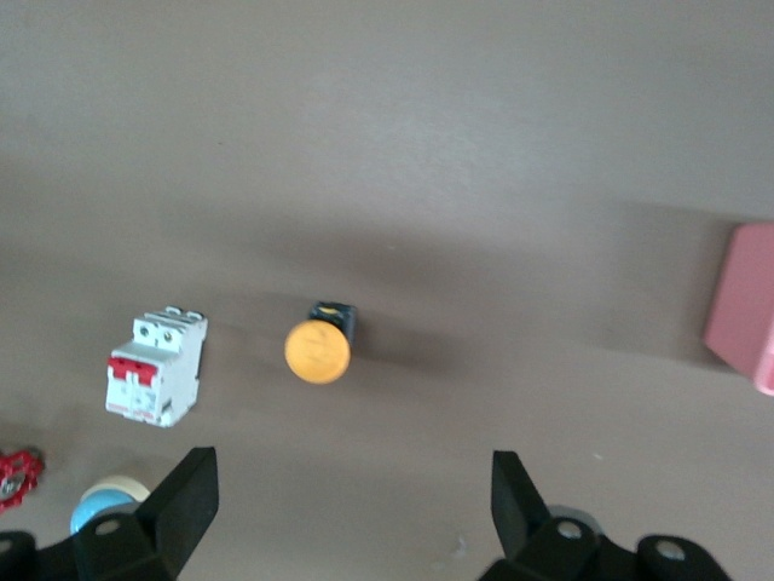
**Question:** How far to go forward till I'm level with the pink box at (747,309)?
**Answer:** 14.5 cm

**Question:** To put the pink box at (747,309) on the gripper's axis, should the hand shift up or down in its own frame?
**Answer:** up

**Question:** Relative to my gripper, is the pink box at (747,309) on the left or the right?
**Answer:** right

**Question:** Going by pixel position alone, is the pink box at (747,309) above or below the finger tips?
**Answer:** above

